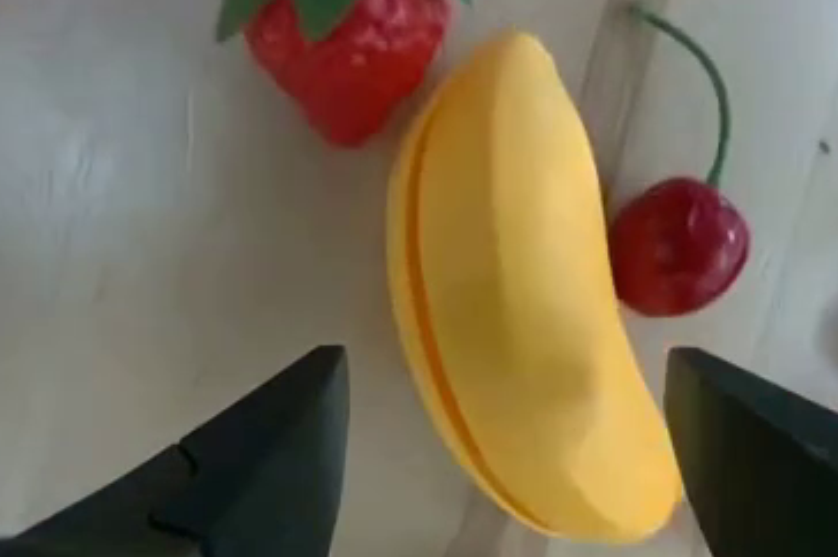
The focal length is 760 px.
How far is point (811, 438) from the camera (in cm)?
7.7
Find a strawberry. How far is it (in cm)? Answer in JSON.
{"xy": [339, 10], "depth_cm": 10.1}
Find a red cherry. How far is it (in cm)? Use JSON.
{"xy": [680, 242], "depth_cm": 13.2}
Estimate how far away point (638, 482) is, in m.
0.114
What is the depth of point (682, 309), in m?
0.135
